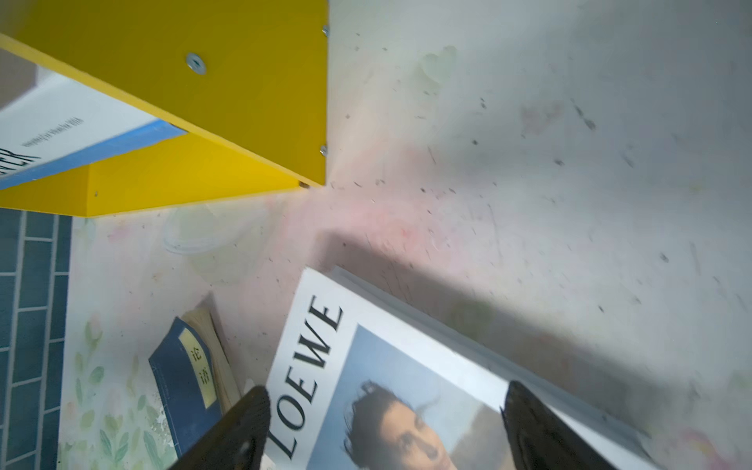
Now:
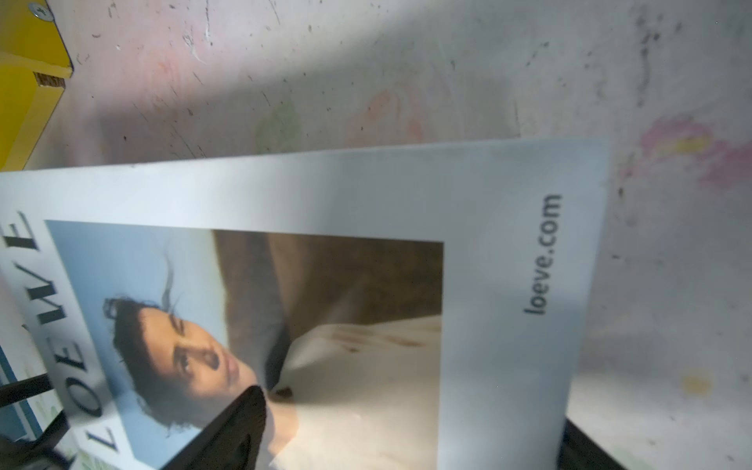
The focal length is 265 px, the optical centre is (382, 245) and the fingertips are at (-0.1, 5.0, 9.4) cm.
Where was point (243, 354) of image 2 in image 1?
[458, 463]
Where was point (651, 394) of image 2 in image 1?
out of view
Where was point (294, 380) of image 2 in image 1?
out of view
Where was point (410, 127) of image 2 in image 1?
[562, 362]
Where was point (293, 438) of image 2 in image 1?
out of view
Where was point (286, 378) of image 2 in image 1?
out of view
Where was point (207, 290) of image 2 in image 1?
[456, 423]
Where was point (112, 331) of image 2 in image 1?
[358, 396]
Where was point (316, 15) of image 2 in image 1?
[525, 277]
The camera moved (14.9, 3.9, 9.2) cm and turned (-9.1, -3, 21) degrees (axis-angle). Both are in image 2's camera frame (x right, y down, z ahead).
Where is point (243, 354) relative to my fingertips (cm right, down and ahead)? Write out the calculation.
Same point in image 1: (458, 463)
Lens distortion: small
With the camera's turn undone = (458, 463) rotated by (9.1, 3, -21) degrees = (526, 366)
Shift in x = 526 - 243 = 283 px
Pixels from centre = 526 - 382 = 144 px
Depth = (focal length * move right - pixels from centre * move ahead) / shift = (265 * 14.9 - 144 * 9.2) / 283 = (3948.5 - 1324.8) / 283 = 2623.7 / 283 = 9.3 cm
Right of the camera ≈ -4.9 cm
Down from the camera ≈ 3.6 cm
From the fingertips = (right, down, depth) - fingertips = (-4.9, 3.6, 9.3) - (-0.1, 5.0, 9.4) = (-4.8, -1.4, -0.1) cm
Between the fingers? maybe
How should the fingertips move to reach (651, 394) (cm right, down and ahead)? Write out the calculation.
Same point in image 1: out of view, so can't triangulate
Depth by eye ≈ 9.3 cm
Right of the camera ≈ 9.5 cm
Down from the camera ≈ 4.9 cm
From the fingertips = (right, down, depth) - fingertips = (9.5, 4.9, 9.3) - (-0.1, 5.0, 9.4) = (9.6, -0.1, -0.1) cm
Between the fingers? no
